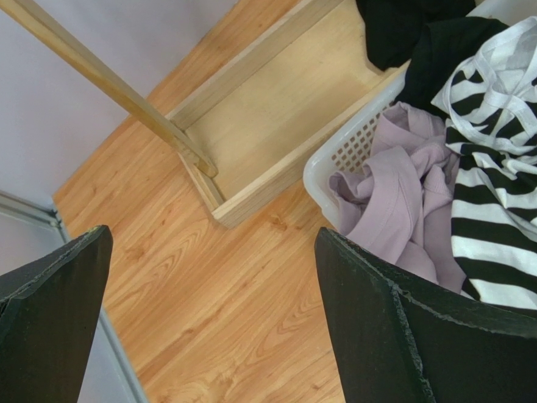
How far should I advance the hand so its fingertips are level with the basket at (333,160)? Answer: 10.2 inches.
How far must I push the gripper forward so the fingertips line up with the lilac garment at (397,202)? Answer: 6.1 inches.
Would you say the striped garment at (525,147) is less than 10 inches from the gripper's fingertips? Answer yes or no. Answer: No.
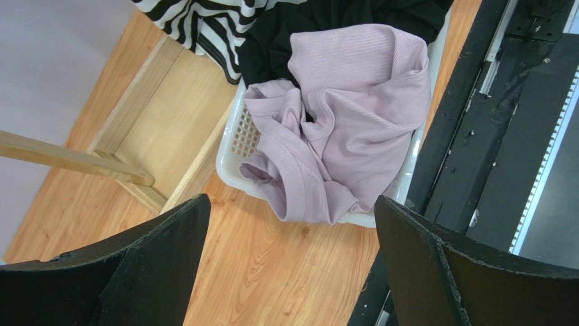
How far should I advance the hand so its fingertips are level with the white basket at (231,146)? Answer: 8.7 inches.
